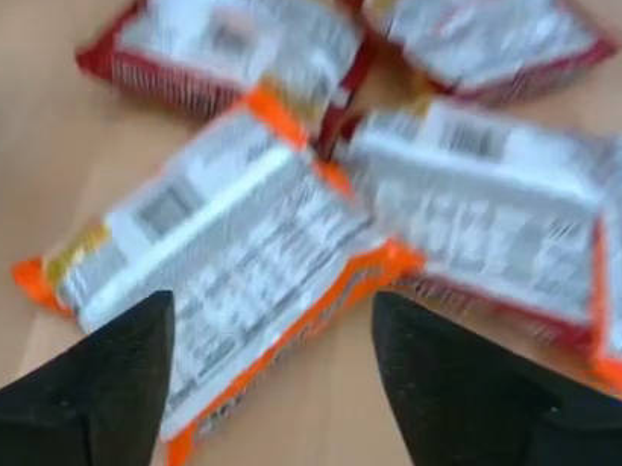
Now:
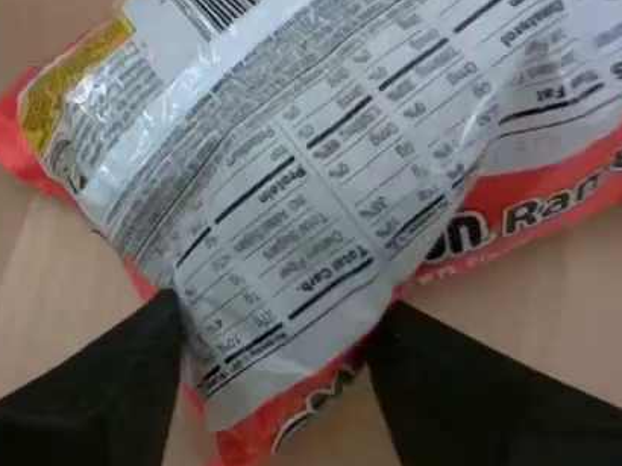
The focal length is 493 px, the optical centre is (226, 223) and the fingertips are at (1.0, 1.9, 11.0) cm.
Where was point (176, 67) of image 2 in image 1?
[136, 254]
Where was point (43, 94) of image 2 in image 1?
[58, 260]
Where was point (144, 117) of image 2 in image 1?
[118, 279]
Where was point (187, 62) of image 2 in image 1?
[141, 253]
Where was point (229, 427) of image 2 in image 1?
[172, 437]
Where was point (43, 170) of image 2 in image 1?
[57, 302]
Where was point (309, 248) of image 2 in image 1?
[205, 341]
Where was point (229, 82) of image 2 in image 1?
[163, 264]
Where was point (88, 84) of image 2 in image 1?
[86, 259]
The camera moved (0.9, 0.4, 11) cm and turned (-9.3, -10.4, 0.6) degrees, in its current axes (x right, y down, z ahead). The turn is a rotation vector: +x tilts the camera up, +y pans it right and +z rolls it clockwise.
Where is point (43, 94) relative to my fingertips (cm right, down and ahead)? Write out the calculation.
Match in image 1: (58, 260)
Lens distortion: small
Without the rotation = (58, 260) rotated by (9.3, 10.4, -0.6) degrees = (153, 181)
Shift in x = 153 - 43 = 110 px
Pixels from centre = 153 - 226 = -73 px
Depth = (focal length * move right - pixels from centre * move ahead) / shift = (493 * 0.9 - (-73) * 11) / 110 = (443.7 - (-803)) / 110 = 1246.7 / 110 = 11.3 cm
Right of the camera = (x - centre x) * depth / focal length = (43 - 226) * 11.3 / 493 = -4.2 cm
Down from the camera = (y - centre y) * depth / focal length = (94 - 223) * 11.3 / 493 = -3.0 cm
From the fingertips = (right, down, depth) - fingertips = (-4.2, -3.0, 11.3) - (1.0, 1.9, 11.0) = (-5.2, -4.9, 0.3) cm
Between the fingers? no
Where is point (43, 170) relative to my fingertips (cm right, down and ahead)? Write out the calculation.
Match in image 1: (57, 302)
Lens distortion: small
Without the rotation = (57, 302) rotated by (9.3, 10.4, -0.6) degrees = (154, 221)
Shift in x = 154 - 43 = 111 px
Pixels from centre = 154 - 226 = -72 px
Depth = (focal length * move right - pixels from centre * move ahead) / shift = (493 * 0.9 - (-72) * 11) / 111 = (443.7 - (-792)) / 111 = 1235.7 / 111 = 11.1 cm
Right of the camera = (x - centre x) * depth / focal length = (43 - 226) * 11.1 / 493 = -4.1 cm
Down from the camera = (y - centre y) * depth / focal length = (170 - 223) * 11.1 / 493 = -1.2 cm
From the fingertips = (right, down, depth) - fingertips = (-4.1, -1.2, 11.1) - (1.0, 1.9, 11.0) = (-5.1, -3.1, 0.1) cm
Between the fingers? no
